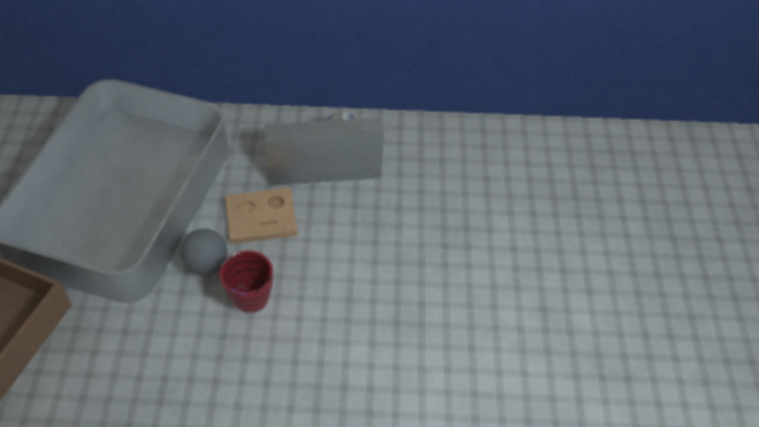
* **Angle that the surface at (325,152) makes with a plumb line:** 0 degrees
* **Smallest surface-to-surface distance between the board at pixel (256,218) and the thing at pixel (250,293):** 4.9 centimetres
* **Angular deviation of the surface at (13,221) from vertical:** 0 degrees
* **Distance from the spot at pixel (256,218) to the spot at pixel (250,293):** 12.3 centimetres
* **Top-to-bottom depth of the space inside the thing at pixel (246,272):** 4.3 centimetres
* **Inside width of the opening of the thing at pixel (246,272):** 4.5 centimetres
